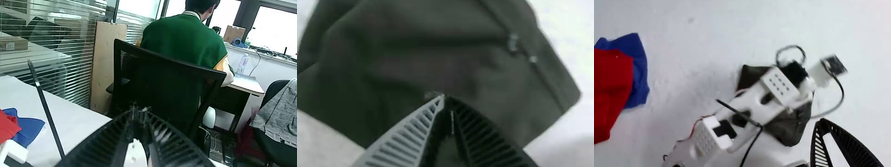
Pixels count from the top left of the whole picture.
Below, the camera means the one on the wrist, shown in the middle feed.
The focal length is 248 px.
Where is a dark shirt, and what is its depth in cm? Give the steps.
Position in the image: (422, 24)
Opposite edges: (303, 35), (543, 35)
Size in the image = 543 - 303 = 240 px
Actual size ~ 17.8 cm
Depth = focal length * actual size / size in the image = 248 * 17.8 / 240 = 18.4 cm
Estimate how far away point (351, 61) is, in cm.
18.2
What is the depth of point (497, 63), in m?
0.179
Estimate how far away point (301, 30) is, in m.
0.192
